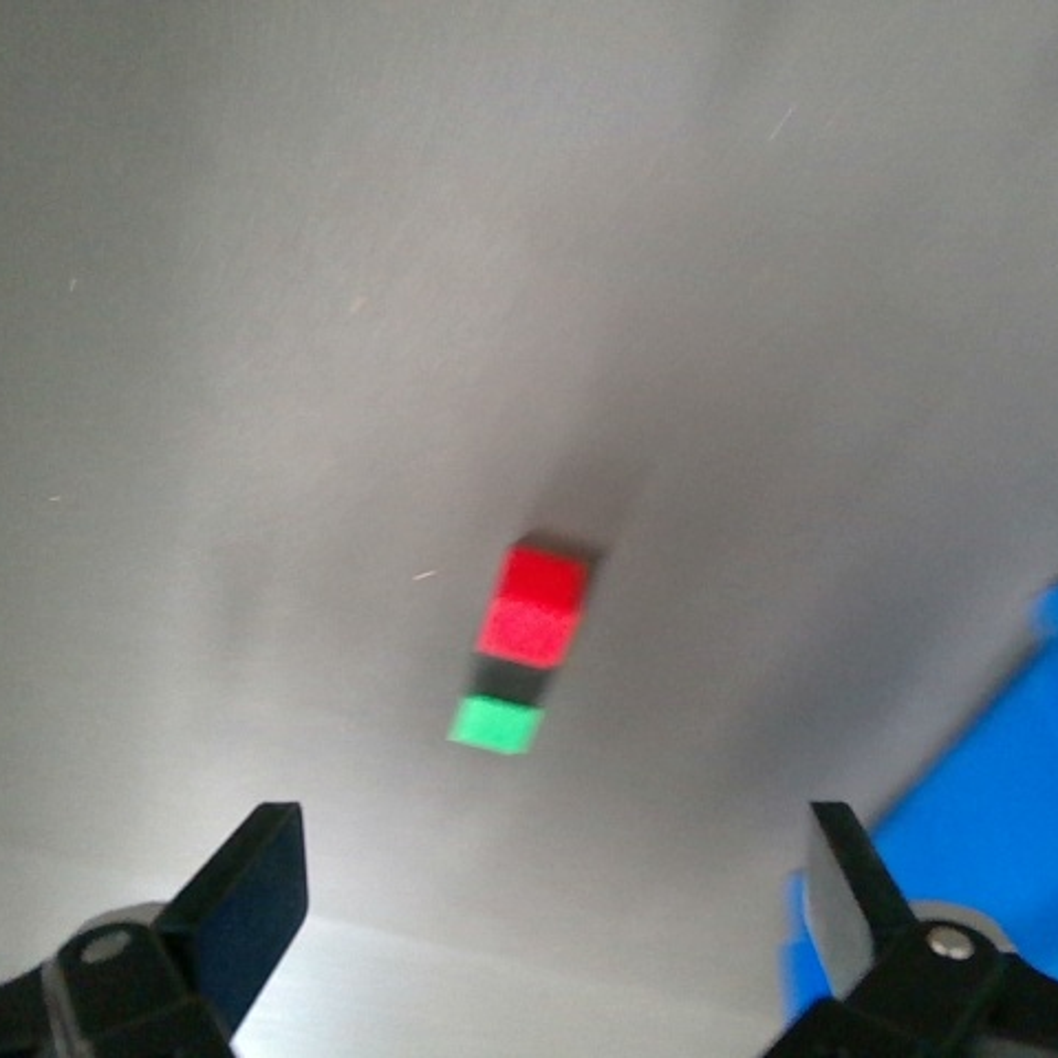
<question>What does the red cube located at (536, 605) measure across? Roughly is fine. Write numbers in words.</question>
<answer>thirty-six millimetres</answer>
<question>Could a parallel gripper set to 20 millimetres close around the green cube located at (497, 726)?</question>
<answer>no</answer>
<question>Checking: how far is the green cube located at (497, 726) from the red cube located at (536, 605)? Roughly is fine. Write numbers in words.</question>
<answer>seventy-nine millimetres</answer>
